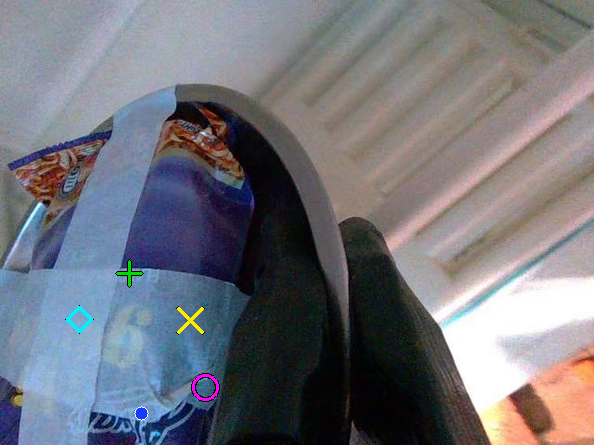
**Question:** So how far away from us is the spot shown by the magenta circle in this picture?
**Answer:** About 0.080 m.

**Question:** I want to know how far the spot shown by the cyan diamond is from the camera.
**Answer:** About 0.091 m.

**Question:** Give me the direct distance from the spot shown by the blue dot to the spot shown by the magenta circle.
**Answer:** About 0.014 m.

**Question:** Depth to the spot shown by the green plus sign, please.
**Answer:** About 0.090 m.

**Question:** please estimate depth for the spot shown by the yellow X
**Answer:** About 0.085 m.

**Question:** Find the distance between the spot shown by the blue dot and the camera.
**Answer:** About 0.078 m.

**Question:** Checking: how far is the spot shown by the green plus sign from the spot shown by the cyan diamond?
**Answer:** About 0.017 m.

